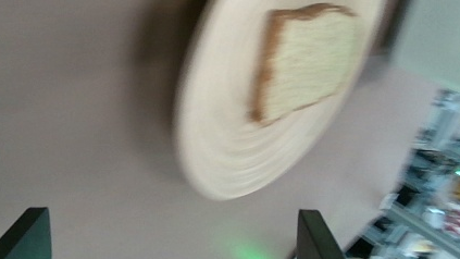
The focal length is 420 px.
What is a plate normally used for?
Holding or serving food.
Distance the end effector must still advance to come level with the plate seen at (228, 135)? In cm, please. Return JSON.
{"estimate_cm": 22.7}
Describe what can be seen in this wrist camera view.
A slice of bread with a brown crust rests on a pale round plate, on a plain greyish surface. Two dark gripper fingertips show at the bottom edge, with a faint green glow near one of them. The right side has a blurry, cluttered background.
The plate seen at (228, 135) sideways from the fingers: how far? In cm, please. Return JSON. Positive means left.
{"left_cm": -3.6}
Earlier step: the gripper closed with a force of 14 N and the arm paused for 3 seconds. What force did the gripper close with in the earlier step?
The gripper closed with a force of 14 N.
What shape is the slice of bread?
It is roughly square.
